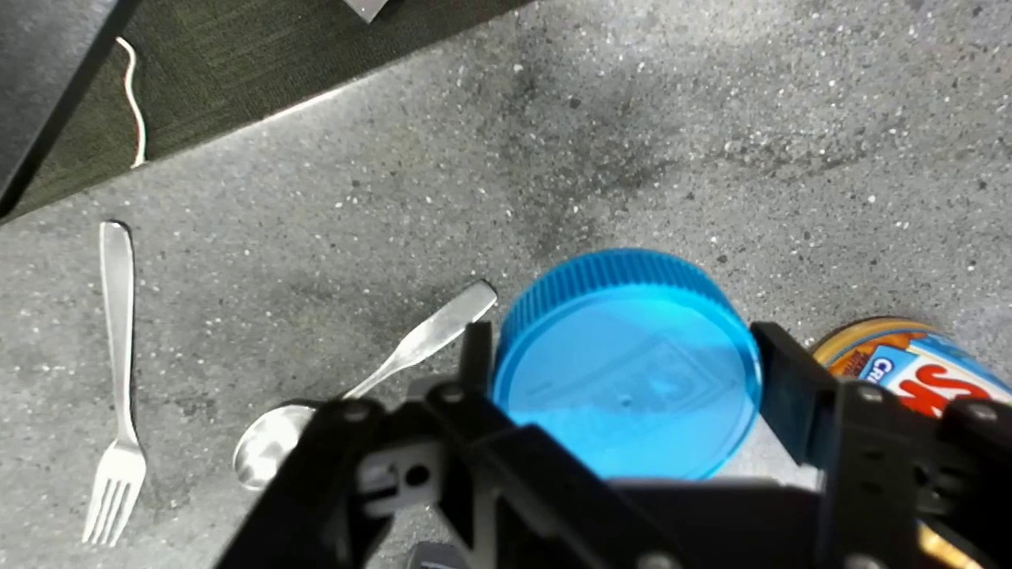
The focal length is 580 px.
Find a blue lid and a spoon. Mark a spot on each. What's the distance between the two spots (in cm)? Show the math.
Blue lid: pixel (627, 358), depth ~ 14.8 cm
Spoon: pixel (269, 439), depth ~ 29.7 cm
Difference in the image plane ~ 16.5 cm
Depth difference = 29.7 - 14.8 = 14.9 cm
Distance = sqrt(difference in the image plane**2 + depth difference**2) = sqrt(16.5**2 + 14.9**2) = 22.2 cm
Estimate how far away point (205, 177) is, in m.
0.25
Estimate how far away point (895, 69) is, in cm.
22.3
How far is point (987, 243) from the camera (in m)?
0.25
